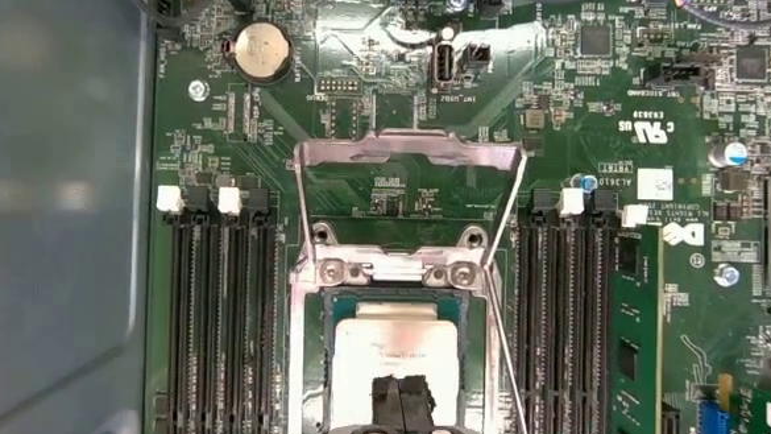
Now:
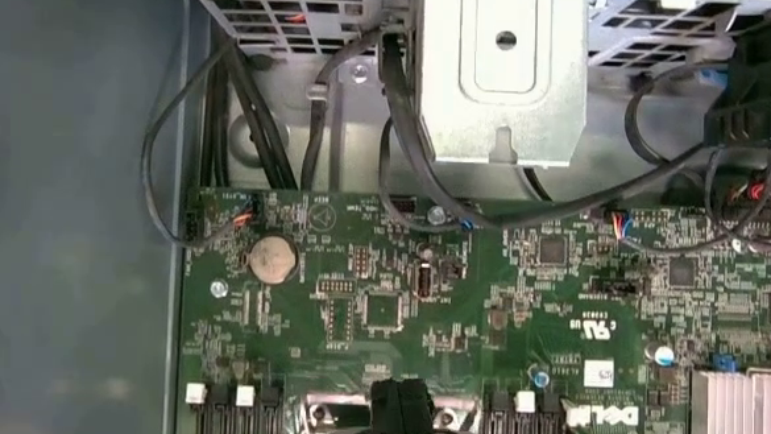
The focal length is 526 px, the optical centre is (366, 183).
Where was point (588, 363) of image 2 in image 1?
[642, 172]
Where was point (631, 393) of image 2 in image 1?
[695, 208]
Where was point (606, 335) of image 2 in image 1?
[663, 139]
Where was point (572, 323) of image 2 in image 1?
[622, 125]
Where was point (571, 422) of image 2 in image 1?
[628, 224]
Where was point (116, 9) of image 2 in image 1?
out of view
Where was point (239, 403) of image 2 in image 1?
[222, 208]
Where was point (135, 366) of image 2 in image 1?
[90, 141]
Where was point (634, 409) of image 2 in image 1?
[698, 226]
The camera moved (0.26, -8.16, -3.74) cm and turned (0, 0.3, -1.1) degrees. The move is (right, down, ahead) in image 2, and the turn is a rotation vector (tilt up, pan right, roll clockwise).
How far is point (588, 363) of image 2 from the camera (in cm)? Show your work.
Same point in image 1: (642, 172)
Lens distortion: small
Without the rotation = (642, 172) rotated by (0, -0.3, 1.1) degrees = (639, 177)
Shift in y = 177 − 363 = -186 px
Pixels from centre = 177 − 183 = -6 px
Depth = (focal length × move down − pixels from centre × move ahead) ÷ shift = (526 × (-8.16) − (-6) × (-3.74)) ÷ (-186) = (-4292.16 − 22.44) ÷ (-186) = -4314.6 ÷ (-186) = 23.2 cm
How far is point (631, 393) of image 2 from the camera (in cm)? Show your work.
Same point in image 1: (695, 208)
Lens distortion: small
Without the rotation = (695, 208) rotated by (0, -0.3, 1.1) degrees = (691, 214)
Shift in y = 214 − 393 = -179 px
Pixels from centre = 214 − 183 = 31 px
Depth = (focal length × move down − pixels from centre × move ahead) ÷ shift = (526 × (-8.16) − 31 × (-3.74)) ÷ (-179) = (-4292.16 − (-115.94)) ÷ (-179) = -4176.22 ÷ (-179) = 23.3 cm
